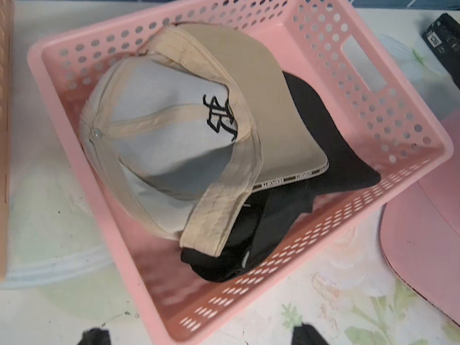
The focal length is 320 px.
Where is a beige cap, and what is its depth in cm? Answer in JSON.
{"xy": [175, 133], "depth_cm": 27.0}
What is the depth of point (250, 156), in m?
0.275
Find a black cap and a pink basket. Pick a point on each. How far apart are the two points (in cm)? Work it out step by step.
Black cap: at (322, 144), depth ≈ 34.5 cm
Pink basket: at (394, 93), depth ≈ 35.0 cm
Gap in the image plane ≈ 9.8 cm
Depth gap = 35.0 - 34.5 = 0.5 cm
Distance = sqrt(gap in the image plane^2 + depth gap^2) = sqrt(9.8^2 + 0.5^2) = 9.8 cm
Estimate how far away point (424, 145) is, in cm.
34.2
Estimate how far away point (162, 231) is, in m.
0.252
